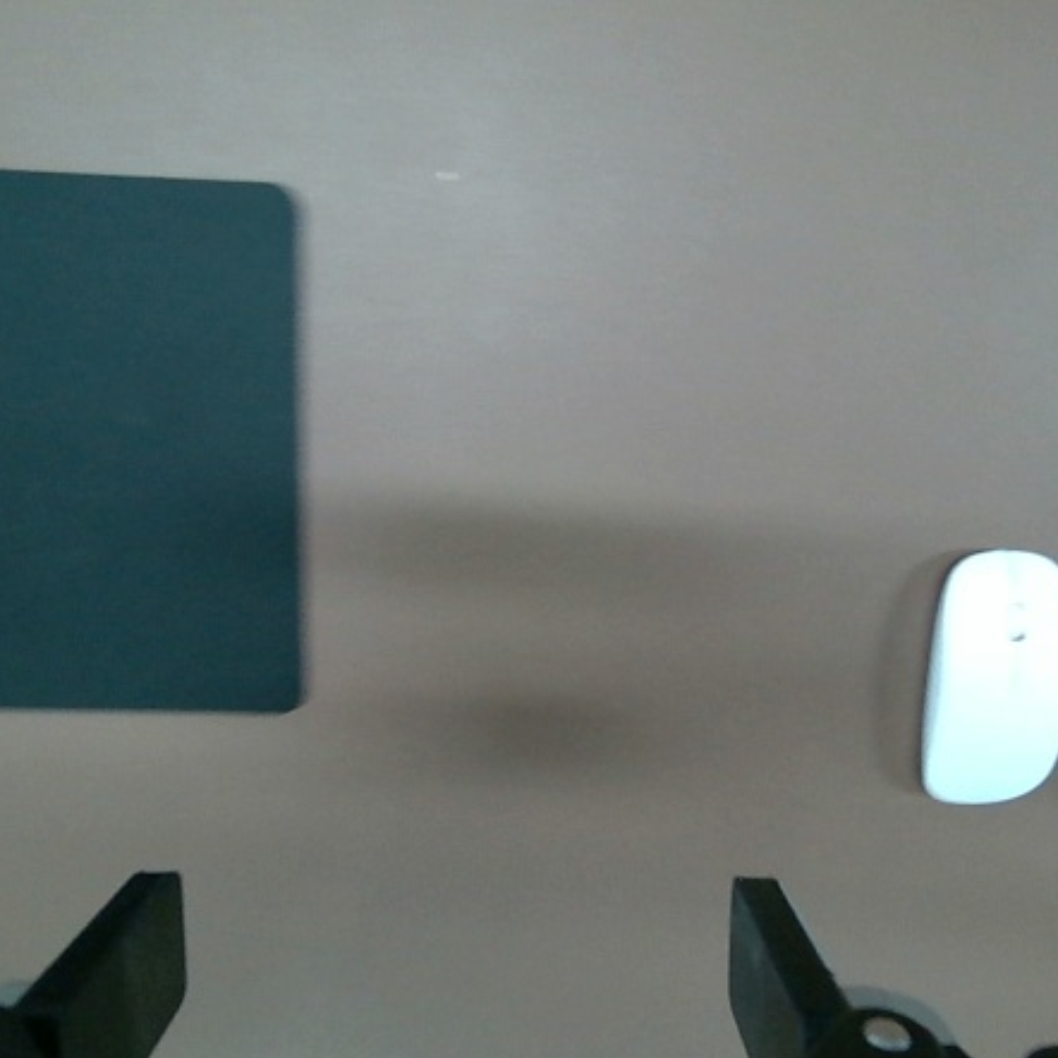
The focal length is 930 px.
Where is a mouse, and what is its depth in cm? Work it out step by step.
Pixel: (1001, 685)
Opposite edges: (990, 802), (1015, 552)
Span in the image = √((1015 - 990)² + (802 - 552)²) = 251 px
True span ≈ 11.0 cm
Depth = focal length × true span / span in the image = 930 × 11.0 / 251 = 40.8 cm
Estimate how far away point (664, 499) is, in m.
0.38
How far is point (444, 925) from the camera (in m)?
0.41
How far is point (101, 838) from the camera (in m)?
0.39
